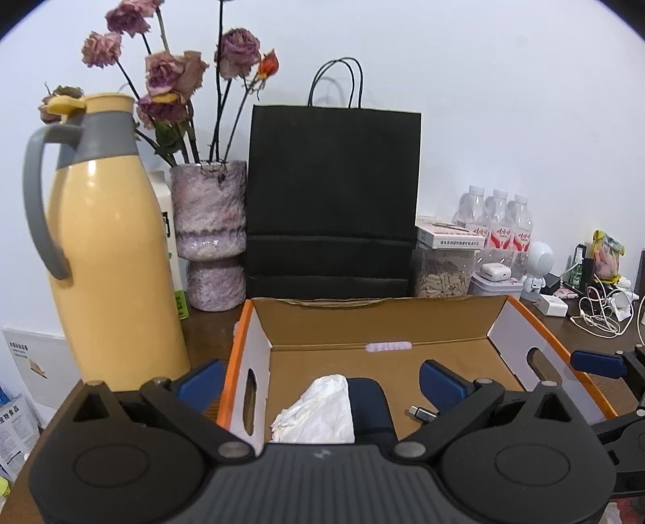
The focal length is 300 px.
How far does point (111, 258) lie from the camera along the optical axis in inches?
7.95

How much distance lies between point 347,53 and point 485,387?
1.853 feet

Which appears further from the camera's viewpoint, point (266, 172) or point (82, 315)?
point (266, 172)

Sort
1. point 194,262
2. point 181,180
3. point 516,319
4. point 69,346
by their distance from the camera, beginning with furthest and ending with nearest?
point 194,262, point 181,180, point 516,319, point 69,346

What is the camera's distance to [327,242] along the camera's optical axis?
44.1 centimetres

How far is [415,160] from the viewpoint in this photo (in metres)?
0.391

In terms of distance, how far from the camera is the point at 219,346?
0.383 metres

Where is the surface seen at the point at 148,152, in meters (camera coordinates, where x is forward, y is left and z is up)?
(0.405, 0.294, 0.234)

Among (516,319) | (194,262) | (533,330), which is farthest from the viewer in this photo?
(194,262)

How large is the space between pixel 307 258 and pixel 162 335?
9.75 inches

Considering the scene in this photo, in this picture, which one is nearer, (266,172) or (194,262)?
(266,172)

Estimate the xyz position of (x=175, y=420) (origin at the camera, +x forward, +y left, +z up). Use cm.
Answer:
(6.8, 4.0, -3.5)

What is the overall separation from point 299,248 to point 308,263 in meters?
0.026

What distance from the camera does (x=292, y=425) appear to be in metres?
0.222

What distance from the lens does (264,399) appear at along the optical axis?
0.882 ft

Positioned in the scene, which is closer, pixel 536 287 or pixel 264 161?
pixel 264 161

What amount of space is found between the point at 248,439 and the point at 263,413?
0.173 feet

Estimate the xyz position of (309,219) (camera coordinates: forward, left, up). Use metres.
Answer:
(0.429, 0.019, 0.105)

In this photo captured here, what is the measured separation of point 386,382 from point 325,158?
1.007ft

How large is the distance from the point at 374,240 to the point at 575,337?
1.396ft

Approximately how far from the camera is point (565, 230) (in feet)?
1.876

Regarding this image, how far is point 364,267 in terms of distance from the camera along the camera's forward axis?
1.502 ft

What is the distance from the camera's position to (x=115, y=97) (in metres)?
0.174
